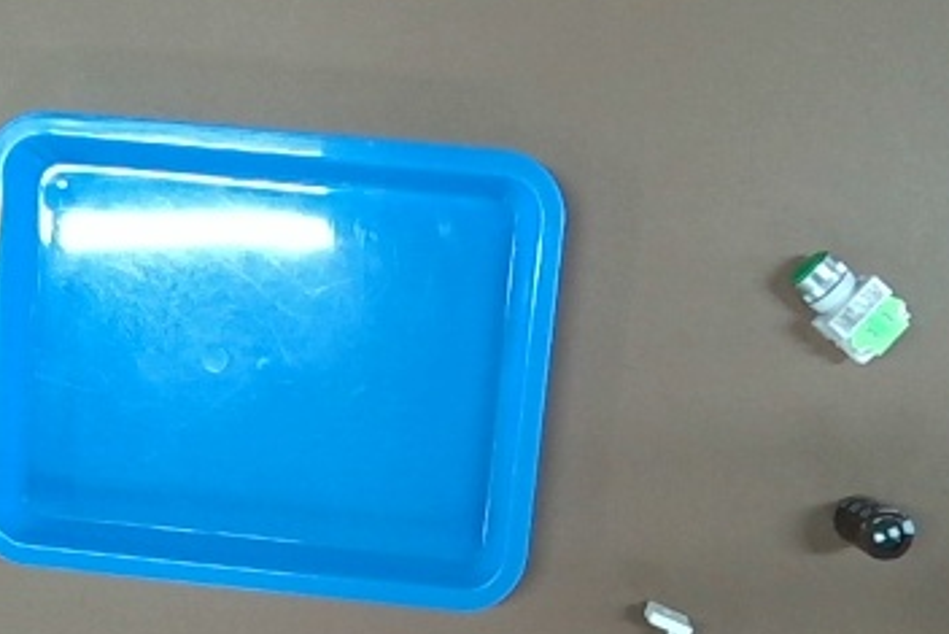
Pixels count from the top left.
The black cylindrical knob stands 2.3 in high.
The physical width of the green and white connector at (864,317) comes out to 1.7 in.
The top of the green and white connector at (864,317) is 1.3 in above the table.
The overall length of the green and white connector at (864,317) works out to 2.7 in.
